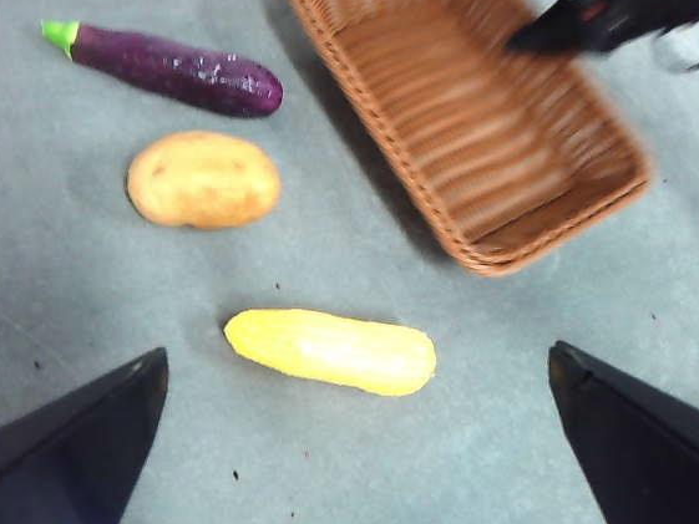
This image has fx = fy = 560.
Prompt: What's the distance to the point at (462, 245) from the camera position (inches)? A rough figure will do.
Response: Around 15 in

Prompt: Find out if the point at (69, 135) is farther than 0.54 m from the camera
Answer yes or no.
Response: No

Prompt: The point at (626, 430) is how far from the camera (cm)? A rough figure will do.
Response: Around 10 cm

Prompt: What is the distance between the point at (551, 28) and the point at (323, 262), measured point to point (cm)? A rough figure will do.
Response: Around 27 cm

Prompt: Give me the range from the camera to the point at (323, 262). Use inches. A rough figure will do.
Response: Around 16 in

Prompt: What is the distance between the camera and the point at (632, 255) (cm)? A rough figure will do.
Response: Around 54 cm

